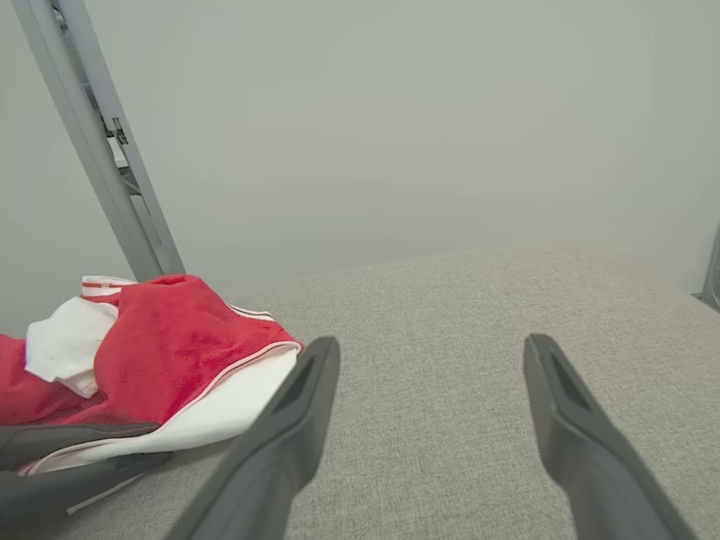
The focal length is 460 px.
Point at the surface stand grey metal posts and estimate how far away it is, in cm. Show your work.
Position in the image: (84, 124)
Edges: (60, 115), (117, 93)
Apparent size = √((117 - 60)² + (115 - 93)²) = 61 px
Actual size ≈ 7.8 cm
Distance from the camera = focal length · actual size / apparent size = 460 · 7.8 / 61 = 58.8 cm
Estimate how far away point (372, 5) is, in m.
0.57
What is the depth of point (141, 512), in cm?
21.5
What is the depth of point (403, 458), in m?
0.23
